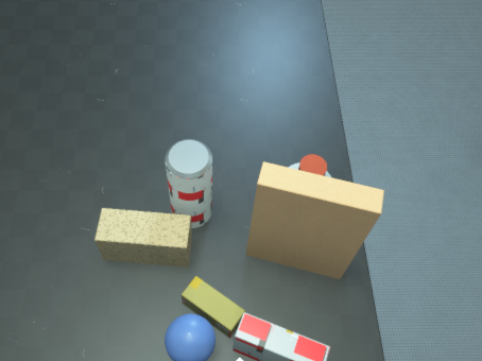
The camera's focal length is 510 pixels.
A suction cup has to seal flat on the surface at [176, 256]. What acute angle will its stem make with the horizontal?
around 0°
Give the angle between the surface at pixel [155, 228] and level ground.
around 0°
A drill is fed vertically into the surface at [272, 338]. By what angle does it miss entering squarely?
around 0°
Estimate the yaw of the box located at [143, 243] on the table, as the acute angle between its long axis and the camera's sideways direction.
around 3°
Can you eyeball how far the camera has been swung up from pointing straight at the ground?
around 31°
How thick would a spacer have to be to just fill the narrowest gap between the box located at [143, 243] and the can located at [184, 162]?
around 0.010 meters
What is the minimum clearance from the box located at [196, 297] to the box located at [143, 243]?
around 0.025 meters
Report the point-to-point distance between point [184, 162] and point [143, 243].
around 0.108 meters
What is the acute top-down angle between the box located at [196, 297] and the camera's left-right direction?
around 35°
